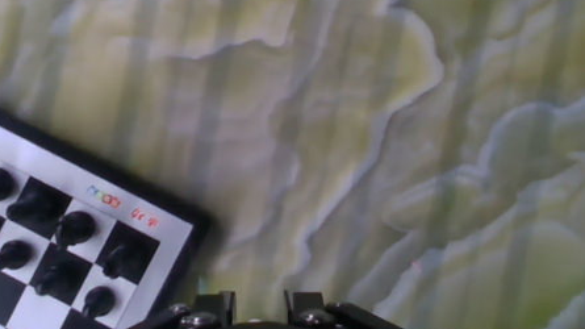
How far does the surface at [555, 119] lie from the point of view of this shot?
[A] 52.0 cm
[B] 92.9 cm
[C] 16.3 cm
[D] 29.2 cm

D

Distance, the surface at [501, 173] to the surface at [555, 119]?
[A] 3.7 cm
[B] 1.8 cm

A

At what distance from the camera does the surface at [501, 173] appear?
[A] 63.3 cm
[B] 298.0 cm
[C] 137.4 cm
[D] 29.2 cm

D

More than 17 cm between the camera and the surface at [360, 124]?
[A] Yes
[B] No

A

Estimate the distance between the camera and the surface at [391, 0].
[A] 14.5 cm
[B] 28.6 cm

B

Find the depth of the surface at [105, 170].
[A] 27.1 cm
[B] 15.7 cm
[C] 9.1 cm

A

